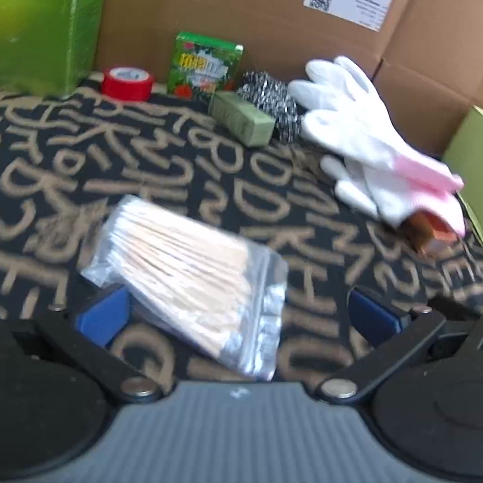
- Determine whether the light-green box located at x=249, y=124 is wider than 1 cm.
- Yes.
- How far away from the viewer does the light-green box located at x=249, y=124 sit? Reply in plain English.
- The light-green box located at x=249, y=124 lies at roughly 26 cm from the camera.
